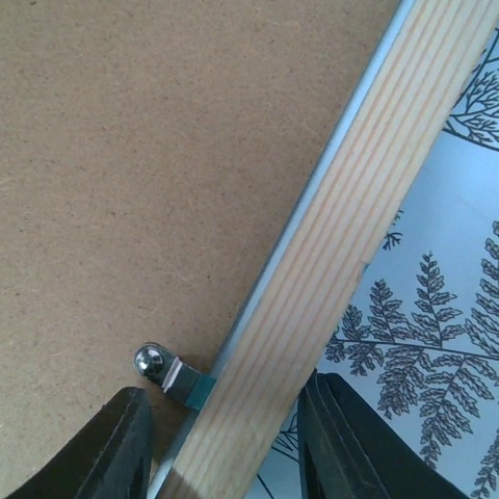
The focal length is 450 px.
- What three-part shift, in the hand's frame, reaches the rail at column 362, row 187? (in meters) No need to be exact.
= 0.03 to the right, 0.05 up and 0.01 forward
- Exercise: find the lateral displacement from the fingertips to the clip. (in meters) No need to be exact.
= 0.01 to the left
- the depth at the clip? (in meters) No need to be exact.
= 0.10
